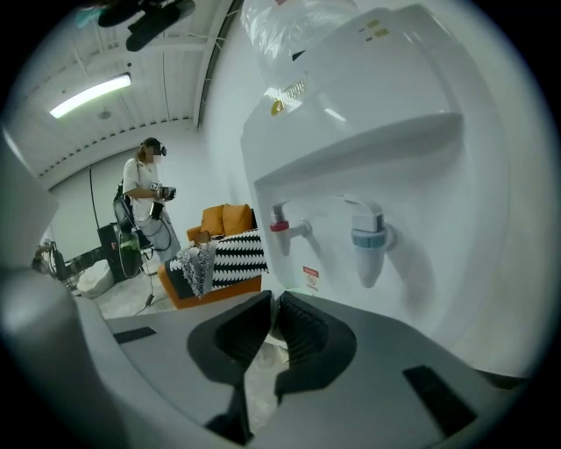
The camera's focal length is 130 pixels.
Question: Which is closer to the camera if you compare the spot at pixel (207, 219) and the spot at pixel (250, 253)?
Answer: The spot at pixel (250, 253)

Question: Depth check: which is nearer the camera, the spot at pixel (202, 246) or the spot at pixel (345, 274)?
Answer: The spot at pixel (345, 274)

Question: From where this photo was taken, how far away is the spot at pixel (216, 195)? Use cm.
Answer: Roughly 222.2 centimetres

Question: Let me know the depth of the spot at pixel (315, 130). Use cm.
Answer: Roughly 9.4 centimetres

